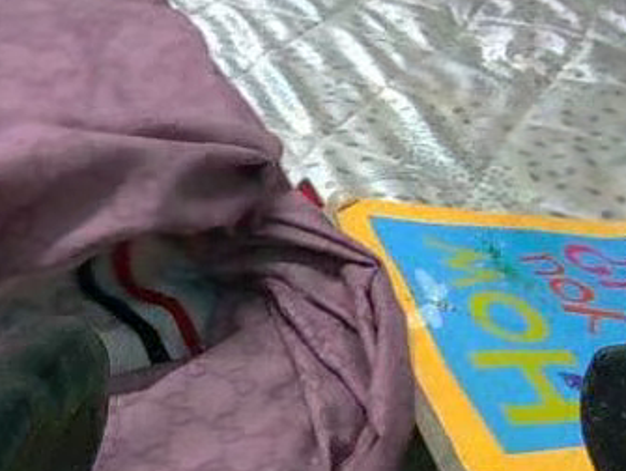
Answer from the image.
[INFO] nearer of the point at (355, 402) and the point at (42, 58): The point at (355, 402)
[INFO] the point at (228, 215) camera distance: 0.236 m
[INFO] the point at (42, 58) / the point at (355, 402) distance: 0.336 m
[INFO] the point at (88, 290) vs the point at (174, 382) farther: The point at (88, 290)
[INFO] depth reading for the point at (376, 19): 0.642 m
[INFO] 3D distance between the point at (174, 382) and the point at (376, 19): 0.475 m
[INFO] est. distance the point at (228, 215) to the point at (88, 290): 0.070 m
